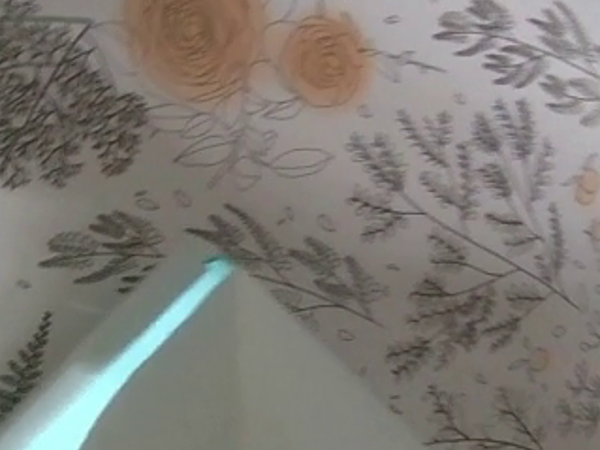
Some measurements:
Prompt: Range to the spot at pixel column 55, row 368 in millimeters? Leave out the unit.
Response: 193

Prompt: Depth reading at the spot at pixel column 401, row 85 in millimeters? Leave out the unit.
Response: 240

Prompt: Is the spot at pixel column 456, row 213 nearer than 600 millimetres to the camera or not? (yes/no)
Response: Yes.

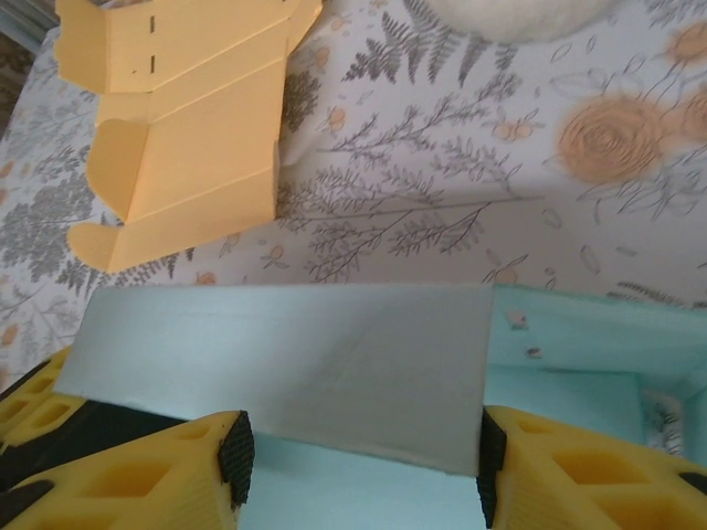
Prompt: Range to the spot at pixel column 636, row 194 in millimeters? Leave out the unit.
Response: 180

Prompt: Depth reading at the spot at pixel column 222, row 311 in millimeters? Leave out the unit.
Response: 124

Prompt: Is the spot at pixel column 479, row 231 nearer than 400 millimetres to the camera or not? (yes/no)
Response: Yes.

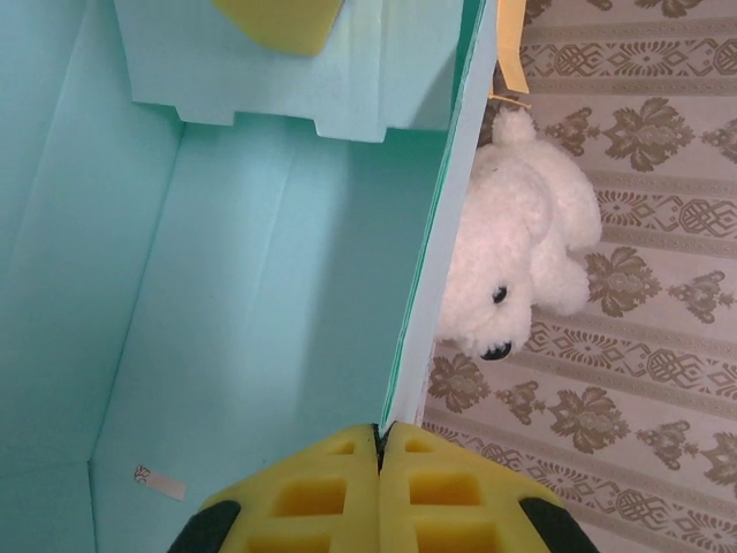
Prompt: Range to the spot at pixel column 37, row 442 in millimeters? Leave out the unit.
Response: 124

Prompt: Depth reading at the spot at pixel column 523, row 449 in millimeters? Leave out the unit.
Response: 477

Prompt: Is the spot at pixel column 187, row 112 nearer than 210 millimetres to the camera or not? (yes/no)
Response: Yes.

